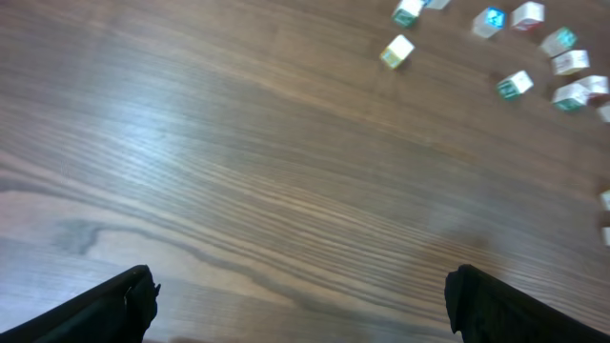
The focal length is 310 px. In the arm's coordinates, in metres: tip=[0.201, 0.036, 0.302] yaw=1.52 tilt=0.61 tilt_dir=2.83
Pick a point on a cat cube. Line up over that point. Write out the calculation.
Cat cube: at (398, 49)
Where the gripper would land: (261, 230)
Offset right in the picture ~ 0.189 m
Offset up in the picture ~ 0.261 m
Picture right, in the arm's axes = (cos(yaw), sin(yaw)) = (cos(1.52), sin(1.52)) = (0.051, 0.999)
Picture up, in the arm's axes = (-sin(yaw), cos(yaw)) = (-0.999, 0.051)
Move = offset right * picture right + offset up * picture up = 0.189 * (0.051, 0.999) + 0.261 * (-0.999, 0.051) = (-0.251, 0.202) m
Target = tip + move = (0.201, 0.036) + (-0.251, 0.202) = (-0.050, 0.238) m
Distance to move = sqrt((-0.251)**2 + 0.202**2) = 0.322 m
Lined up before moving (within 0.02 m)? 0.322 >= 0.02, so no
